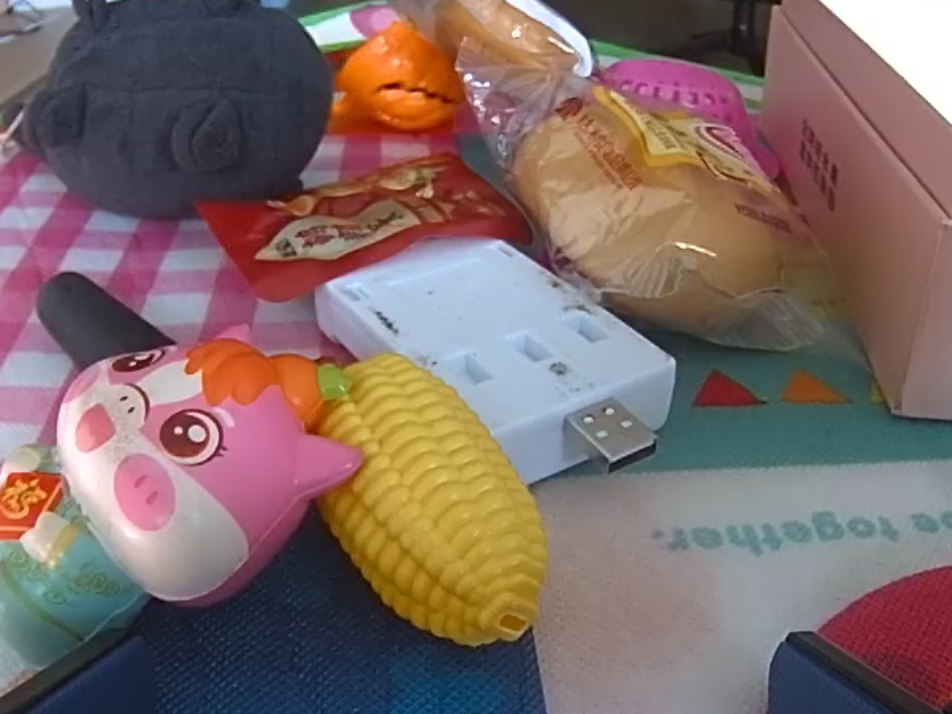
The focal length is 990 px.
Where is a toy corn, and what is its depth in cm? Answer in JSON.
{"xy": [439, 513], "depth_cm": 15.3}
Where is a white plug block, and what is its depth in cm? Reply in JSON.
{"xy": [492, 343], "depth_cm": 20.5}
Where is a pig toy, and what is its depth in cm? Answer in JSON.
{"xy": [177, 462], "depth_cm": 14.6}
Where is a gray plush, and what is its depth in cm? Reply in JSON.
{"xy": [177, 102], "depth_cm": 25.6}
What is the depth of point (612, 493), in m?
0.20
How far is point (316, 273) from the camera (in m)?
0.23
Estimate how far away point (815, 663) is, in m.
0.12
